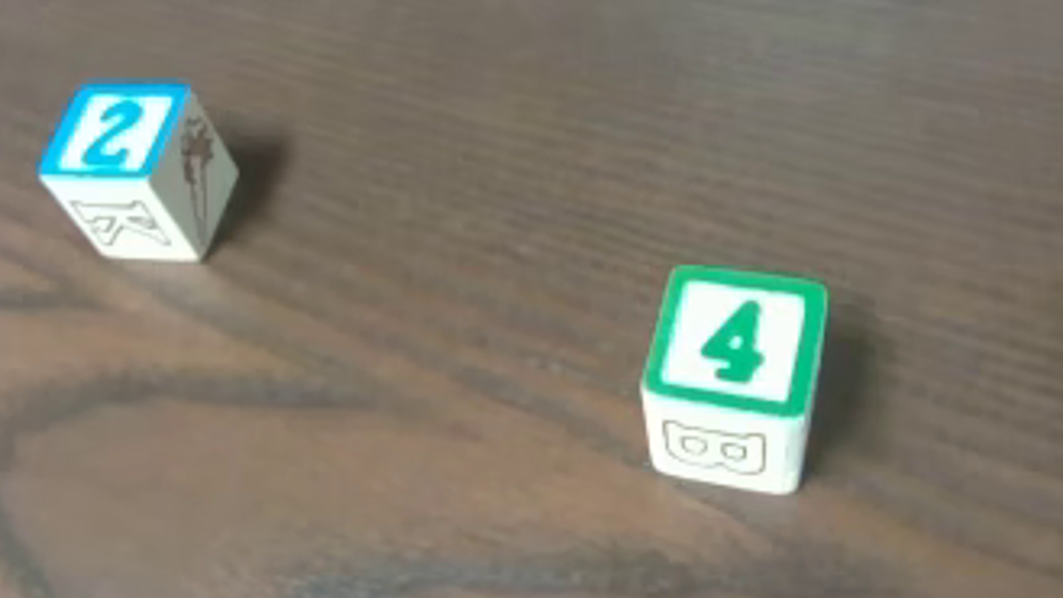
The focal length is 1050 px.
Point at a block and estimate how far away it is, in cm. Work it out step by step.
Location: (735, 363)
Edges: (713, 483), (748, 273)
Size in pixels = √((748 - 713)² + (483 - 273)²) = 213 px
Real size ≈ 4.1 cm
Distance from the camera = focal length × real size / size in pixels = 1050 × 4.1 / 213 = 20.2 cm
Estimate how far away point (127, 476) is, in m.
0.231
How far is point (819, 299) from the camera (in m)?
0.190
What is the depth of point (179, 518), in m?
0.223
